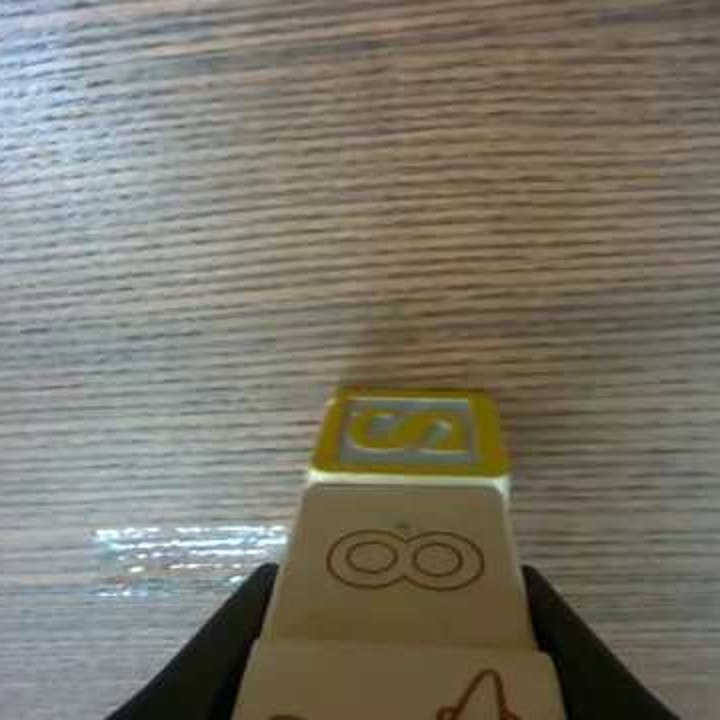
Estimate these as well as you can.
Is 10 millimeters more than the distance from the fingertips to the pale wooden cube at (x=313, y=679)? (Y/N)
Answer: N.
